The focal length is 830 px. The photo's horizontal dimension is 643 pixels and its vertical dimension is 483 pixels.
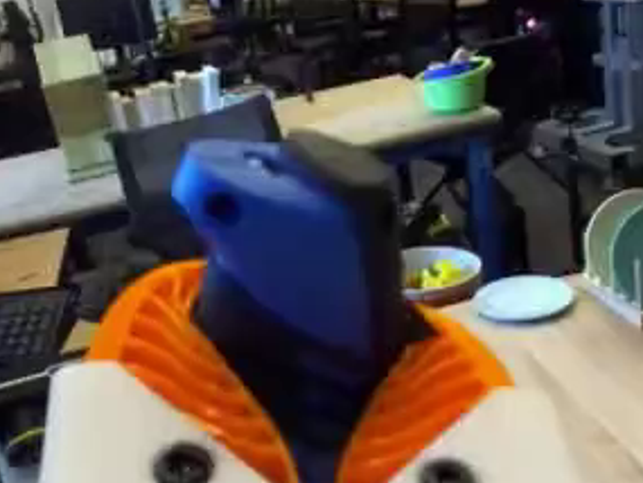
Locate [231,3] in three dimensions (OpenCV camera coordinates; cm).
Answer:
(-60.4, -158.9, 550.5)

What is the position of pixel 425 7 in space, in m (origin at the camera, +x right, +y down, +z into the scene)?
(0.634, -1.434, 5.086)

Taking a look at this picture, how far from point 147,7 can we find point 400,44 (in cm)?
163.0

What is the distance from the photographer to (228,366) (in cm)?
16.8

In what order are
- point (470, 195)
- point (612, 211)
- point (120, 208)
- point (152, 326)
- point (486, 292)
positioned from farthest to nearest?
point (470, 195)
point (120, 208)
point (486, 292)
point (612, 211)
point (152, 326)

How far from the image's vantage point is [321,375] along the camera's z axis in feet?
0.557

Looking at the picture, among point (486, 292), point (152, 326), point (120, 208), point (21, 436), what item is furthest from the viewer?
point (120, 208)

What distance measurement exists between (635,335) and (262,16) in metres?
4.761

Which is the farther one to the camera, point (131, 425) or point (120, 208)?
point (120, 208)

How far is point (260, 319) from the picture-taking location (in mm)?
168

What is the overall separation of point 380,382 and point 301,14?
5.409m

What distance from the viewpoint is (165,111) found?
2.454m

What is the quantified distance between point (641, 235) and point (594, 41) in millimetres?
3892

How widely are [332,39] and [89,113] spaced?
3.078m

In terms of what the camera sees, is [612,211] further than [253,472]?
Yes

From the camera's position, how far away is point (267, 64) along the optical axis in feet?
16.887

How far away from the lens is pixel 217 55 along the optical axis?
5.289 m

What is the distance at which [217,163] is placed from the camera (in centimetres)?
16.4

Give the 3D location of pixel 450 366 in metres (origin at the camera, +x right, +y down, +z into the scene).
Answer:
(0.026, 0.025, 0.167)

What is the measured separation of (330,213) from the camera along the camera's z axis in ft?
0.528

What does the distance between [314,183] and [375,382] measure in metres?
0.043

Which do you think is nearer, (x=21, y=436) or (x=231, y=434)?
(x=231, y=434)

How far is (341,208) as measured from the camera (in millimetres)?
161
